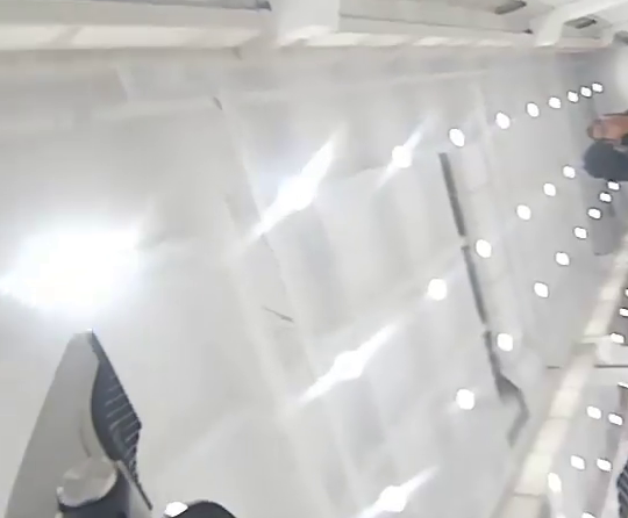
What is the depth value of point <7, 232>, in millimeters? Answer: 3594 mm
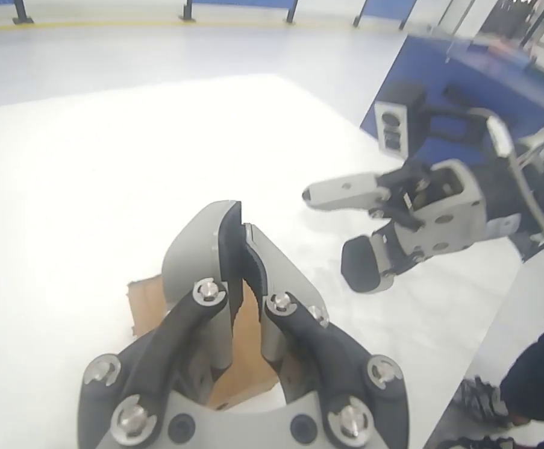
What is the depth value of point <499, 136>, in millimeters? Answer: 198 mm
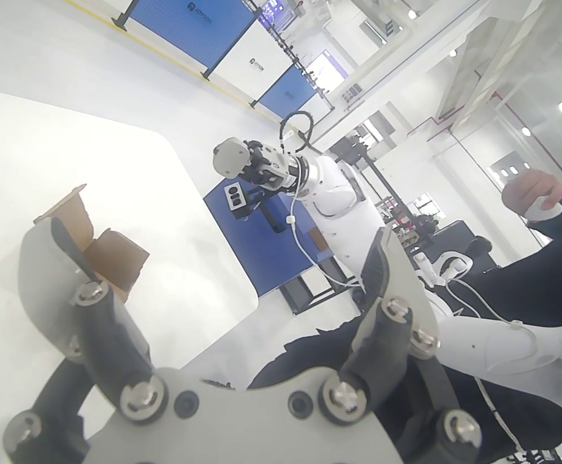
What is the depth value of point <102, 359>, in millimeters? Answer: 61 mm
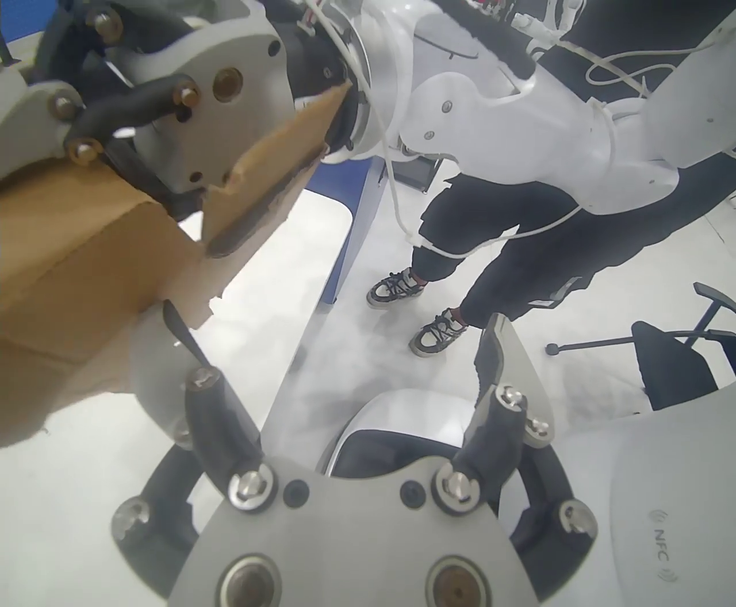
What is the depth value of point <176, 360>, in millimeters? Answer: 80 mm
